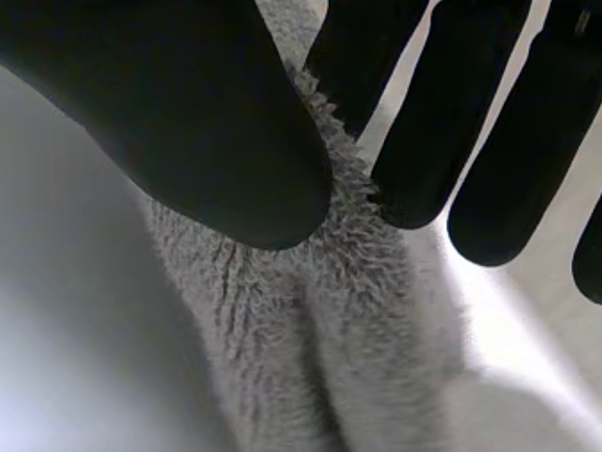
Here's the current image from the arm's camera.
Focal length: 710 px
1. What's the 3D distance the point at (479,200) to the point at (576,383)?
~57.1 cm.
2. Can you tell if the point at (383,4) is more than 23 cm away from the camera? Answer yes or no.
No.
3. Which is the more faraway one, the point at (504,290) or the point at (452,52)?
The point at (504,290).
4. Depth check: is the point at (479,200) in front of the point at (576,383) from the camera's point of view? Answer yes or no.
Yes.
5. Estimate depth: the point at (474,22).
~13.1 cm.
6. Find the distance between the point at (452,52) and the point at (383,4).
~1.6 cm.
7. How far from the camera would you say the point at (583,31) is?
~12.5 cm.
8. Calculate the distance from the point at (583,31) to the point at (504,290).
~58.5 cm.
